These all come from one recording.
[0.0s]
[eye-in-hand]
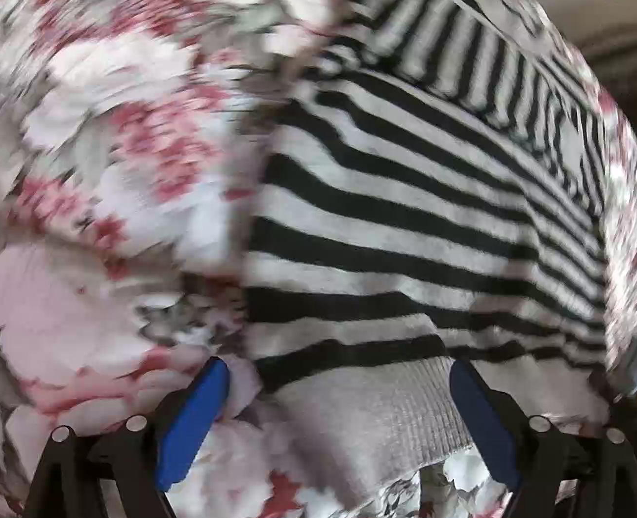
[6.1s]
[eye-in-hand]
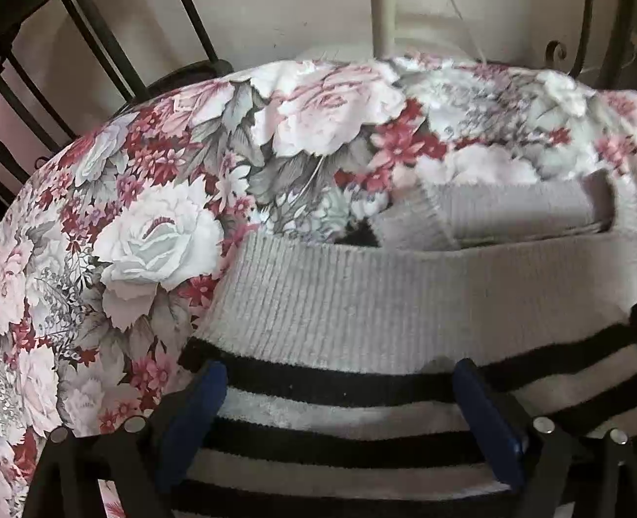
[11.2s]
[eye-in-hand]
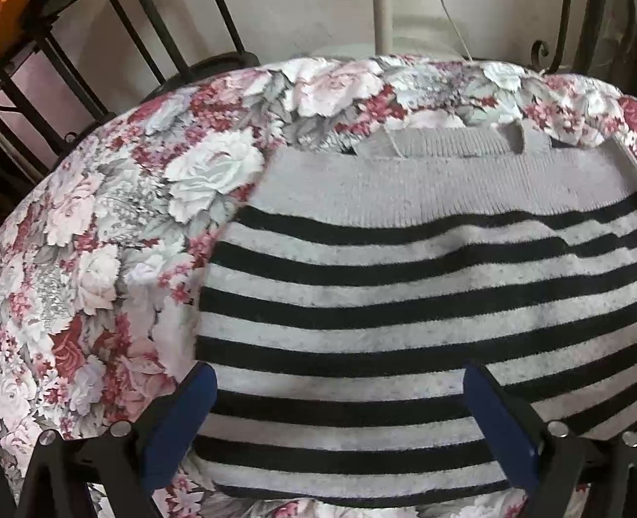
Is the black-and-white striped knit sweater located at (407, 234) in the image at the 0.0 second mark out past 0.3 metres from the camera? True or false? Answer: false
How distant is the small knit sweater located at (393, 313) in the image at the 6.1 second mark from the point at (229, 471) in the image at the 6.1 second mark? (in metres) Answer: about 0.081 metres
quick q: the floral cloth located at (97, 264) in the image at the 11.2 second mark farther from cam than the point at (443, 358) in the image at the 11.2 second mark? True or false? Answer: true
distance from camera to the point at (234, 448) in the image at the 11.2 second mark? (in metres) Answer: about 0.164 metres
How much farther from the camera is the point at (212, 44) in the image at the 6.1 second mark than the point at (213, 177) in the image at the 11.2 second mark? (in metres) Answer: 0.244 metres
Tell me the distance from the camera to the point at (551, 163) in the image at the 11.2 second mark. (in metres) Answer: about 0.187 metres
